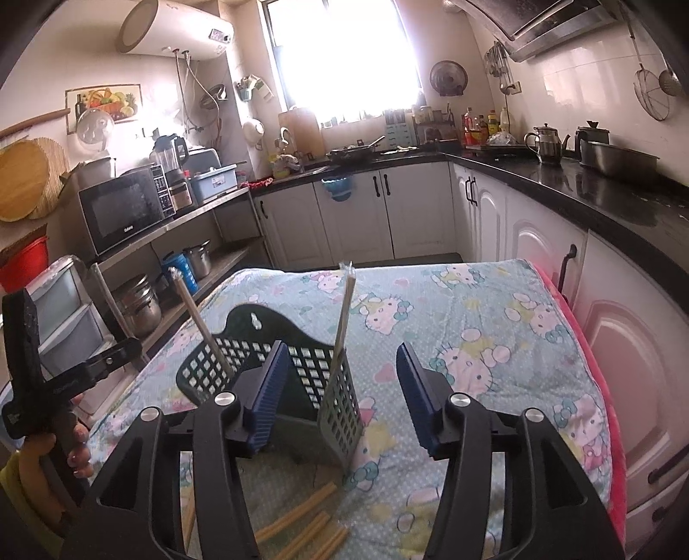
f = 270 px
- depth order the pale blue cartoon-cat cloth @ [495, 328] vs the dark perforated utensil holder @ [302, 375] - farther: the pale blue cartoon-cat cloth
- point [419, 279] distance to camera: 20.3 in
- front-most of point [398, 194], point [310, 293]: point [310, 293]
- more distant: point [308, 207] or point [526, 141]: point [308, 207]
- dist point [419, 279] to the pale blue cartoon-cat cloth @ [495, 328]: 7.9 in
- point [377, 61] range from camera: 61.0 in
- point [398, 208] camera range: 59.7 in
- line length point [308, 207] to the dark perforated utensil holder @ [302, 375]: 58.5 in
